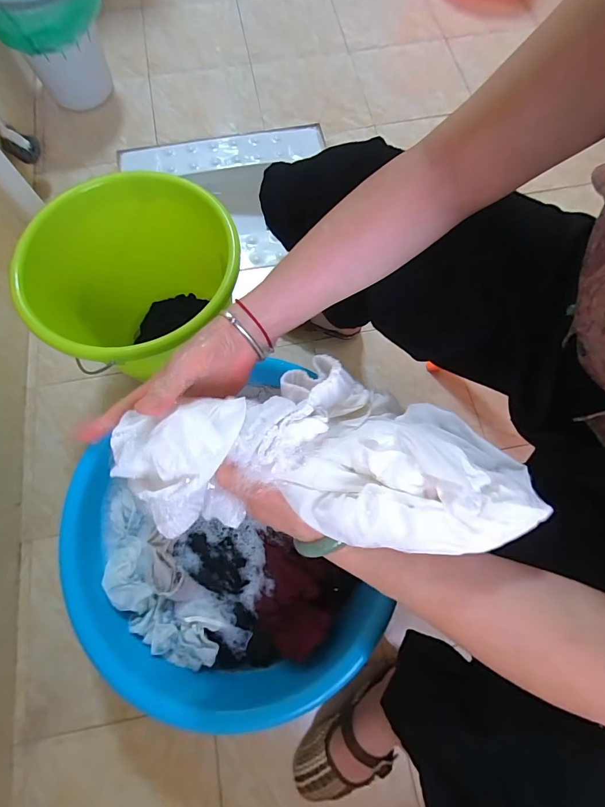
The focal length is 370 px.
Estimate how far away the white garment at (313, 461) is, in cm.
29.2
